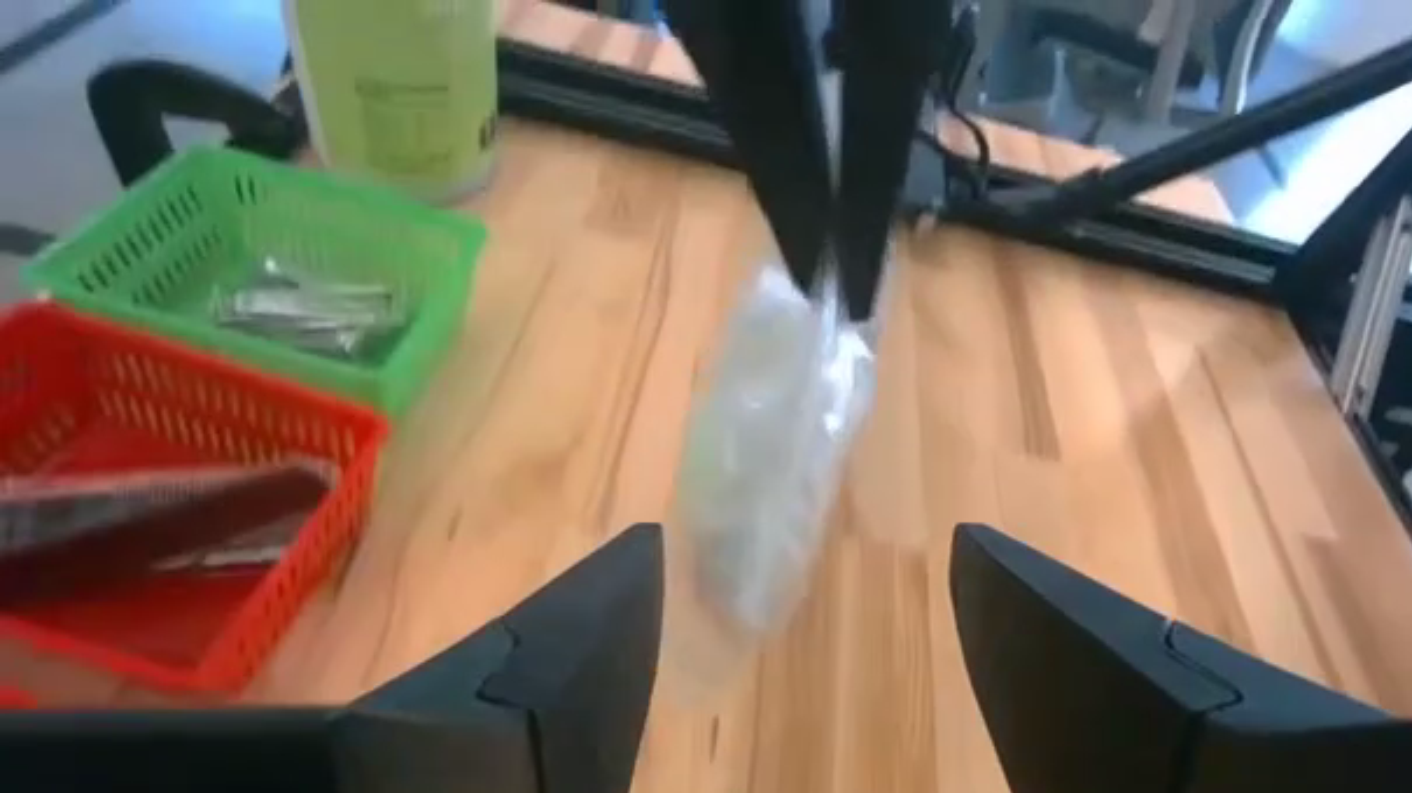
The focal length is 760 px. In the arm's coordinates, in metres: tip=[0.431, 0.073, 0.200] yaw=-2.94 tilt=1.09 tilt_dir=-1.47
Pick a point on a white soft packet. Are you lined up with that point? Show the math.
White soft packet: at (780, 409)
Where the gripper would land if lowered vertically: below the picture
Gap right in the picture ~ -0.008 m
Gap up in the picture ~ 0.023 m
Picture right, in the arm's axes = (cos(yaw), sin(yaw)) = (cos(-2.94), sin(-2.94)) = (-0.980, -0.200)
Picture up, in the arm's axes = (-sin(yaw), cos(yaw)) = (0.200, -0.980)
Move = gap right * picture right + gap up * picture up = -0.008 * (-0.980, -0.200) + 0.023 * (0.200, -0.980) = (0.012, -0.021) m
Target = tip + move = (0.431, 0.073) + (0.012, -0.021) = (0.443, 0.052) m
Distance to move = sqrt(0.012**2 + (-0.021)**2) = 0.024 m
Lined up (within 0.02 m)? 0.024 >= 0.02, so no
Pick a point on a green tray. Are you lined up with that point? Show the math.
Green tray: at (225, 208)
Where the gripper would land if lowered vertically: below the picture
Gap right in the picture ~ -0.254 m
Gap up in the picture ~ 0.280 m
Picture right, in the arm's axes = (cos(yaw), sin(yaw)) = (cos(-2.94), sin(-2.94)) = (-0.980, -0.200)
Picture up, in the arm's axes = (-sin(yaw), cos(yaw)) = (0.200, -0.980)
Move = gap right * picture right + gap up * picture up = -0.254 * (-0.980, -0.200) + 0.280 * (0.200, -0.980) = (0.305, -0.224) m
Target = tip + move = (0.431, 0.073) + (0.305, -0.224) = (0.736, -0.151) m
Distance to move = sqrt(0.305**2 + (-0.224)**2) = 0.378 m
Lined up (within 0.02 m)? 0.378 >= 0.02, so no
